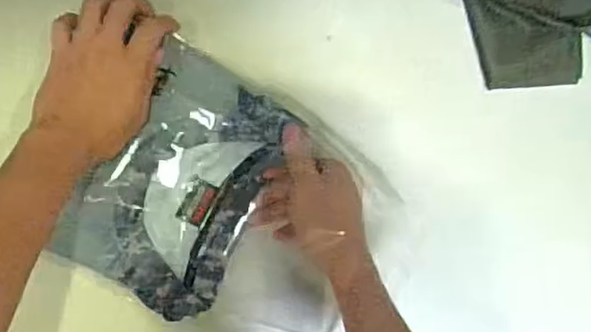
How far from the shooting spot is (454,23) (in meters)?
0.604

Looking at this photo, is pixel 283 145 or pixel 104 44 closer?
pixel 104 44

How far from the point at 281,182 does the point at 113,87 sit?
0.167 meters

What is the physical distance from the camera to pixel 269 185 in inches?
22.16

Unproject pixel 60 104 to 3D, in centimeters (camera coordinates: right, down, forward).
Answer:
(-18.8, -4.8, 48.8)

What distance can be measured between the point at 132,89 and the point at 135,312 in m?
0.217

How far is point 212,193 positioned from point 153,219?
0.187 feet

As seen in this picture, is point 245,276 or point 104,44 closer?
point 104,44

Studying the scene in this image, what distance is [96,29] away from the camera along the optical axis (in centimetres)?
50.7

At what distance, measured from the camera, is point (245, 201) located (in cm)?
55.9

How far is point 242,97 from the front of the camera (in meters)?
0.555

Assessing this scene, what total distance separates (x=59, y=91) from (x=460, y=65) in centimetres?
37.0

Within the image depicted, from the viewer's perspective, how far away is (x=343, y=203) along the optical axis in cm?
52.6

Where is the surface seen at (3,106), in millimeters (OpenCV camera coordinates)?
(-273, -54, 568)

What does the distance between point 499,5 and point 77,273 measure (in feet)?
1.504

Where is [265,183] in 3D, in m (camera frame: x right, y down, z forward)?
(-0.029, 0.017, 0.563)

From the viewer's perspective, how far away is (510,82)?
639mm

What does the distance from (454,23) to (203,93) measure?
0.246 metres

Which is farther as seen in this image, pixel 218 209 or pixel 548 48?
pixel 548 48

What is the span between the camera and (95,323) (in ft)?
1.891

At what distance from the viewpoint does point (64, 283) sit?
0.569 metres
